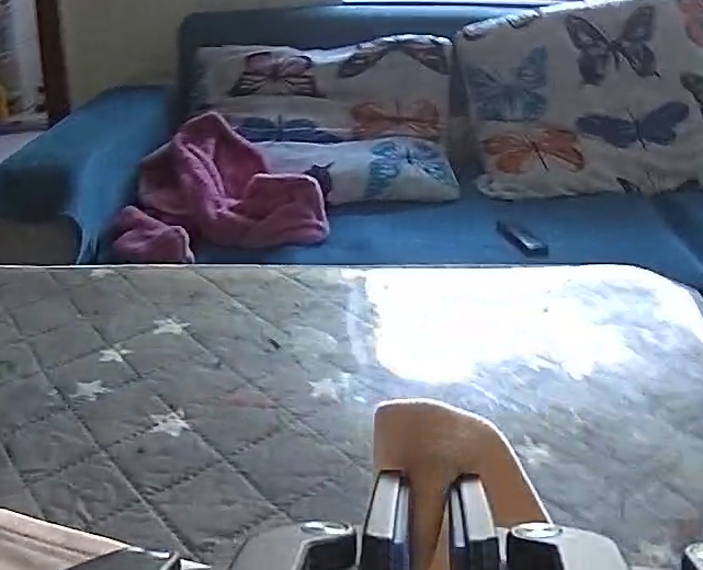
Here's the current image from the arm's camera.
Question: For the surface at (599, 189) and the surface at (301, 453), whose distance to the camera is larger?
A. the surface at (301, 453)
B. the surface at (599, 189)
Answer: B

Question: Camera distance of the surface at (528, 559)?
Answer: 0.3 ft

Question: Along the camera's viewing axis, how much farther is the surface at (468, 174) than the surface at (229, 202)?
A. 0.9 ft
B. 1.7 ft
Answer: A

